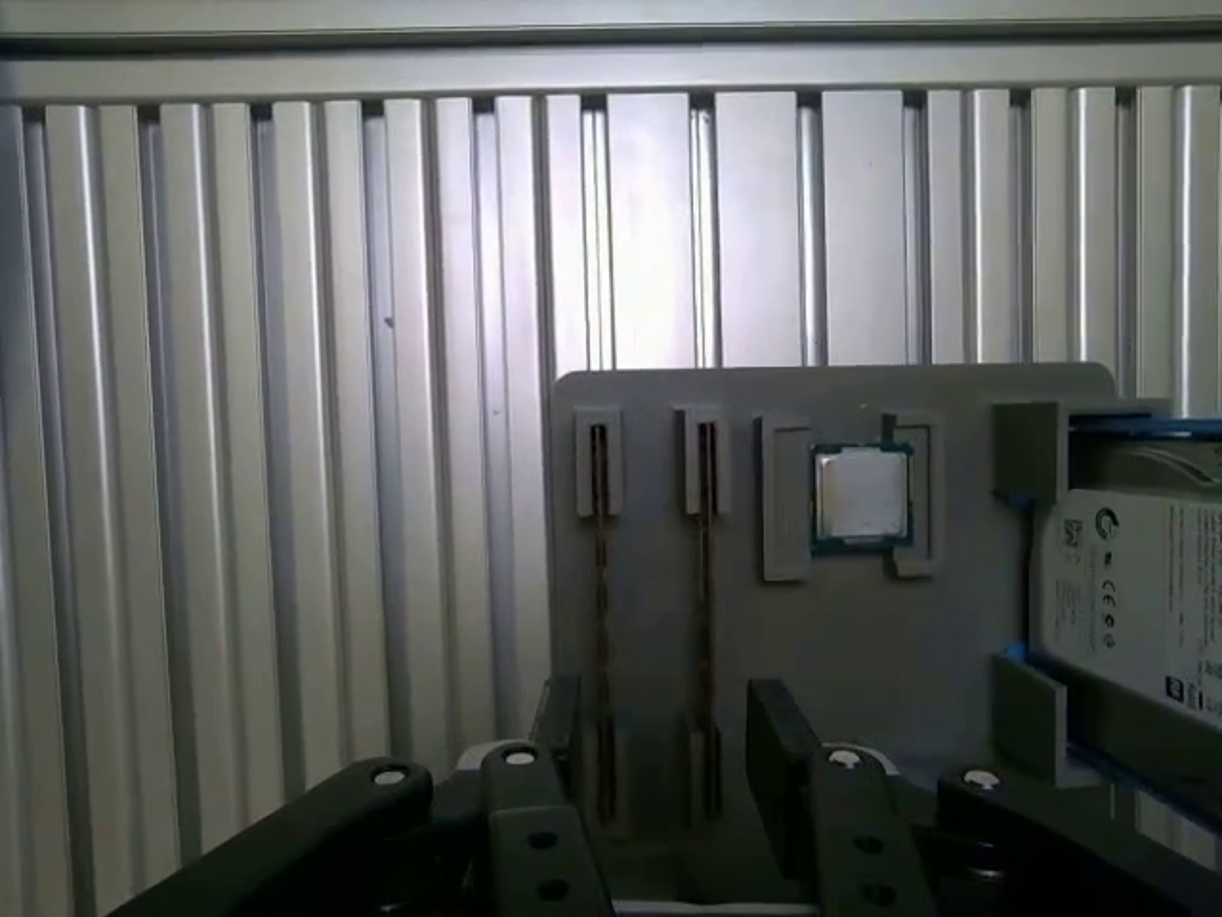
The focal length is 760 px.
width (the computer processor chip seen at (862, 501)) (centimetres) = 3.4
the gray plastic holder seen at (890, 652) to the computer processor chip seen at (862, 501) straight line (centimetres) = 6.0
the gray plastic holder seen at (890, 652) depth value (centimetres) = 27.4
